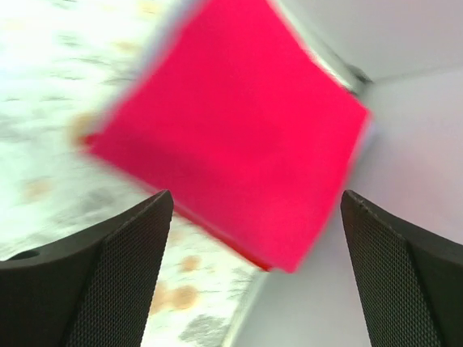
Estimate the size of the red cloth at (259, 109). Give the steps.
Actual span ≈ 19.9 cm
Endpoints: (187, 216), (301, 49)
Span in the image = √((301 - 187)² + (216 - 49)²) = 202 px
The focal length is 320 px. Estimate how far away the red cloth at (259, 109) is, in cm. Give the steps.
Distance from the camera = focal length · actual span / span in the image = 320 · 19.9 / 202 = 31.5 cm
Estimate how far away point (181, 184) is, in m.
0.273
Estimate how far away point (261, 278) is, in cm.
41.0
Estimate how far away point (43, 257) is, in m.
0.072
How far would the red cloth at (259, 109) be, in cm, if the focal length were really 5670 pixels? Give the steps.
Distance from the camera = focal length · actual span / span in the image = 5670 · 19.9 / 202 = 558.6 cm
